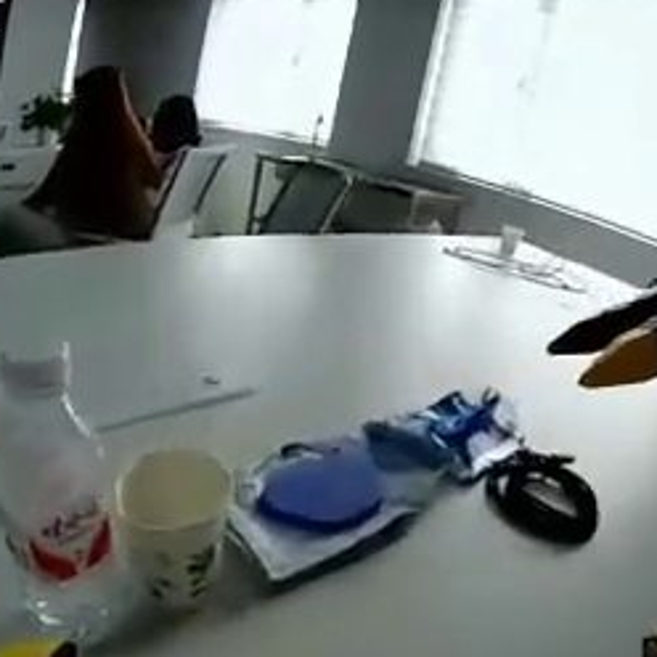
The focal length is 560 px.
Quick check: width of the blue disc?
99 mm

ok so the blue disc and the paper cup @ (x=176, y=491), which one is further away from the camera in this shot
The blue disc

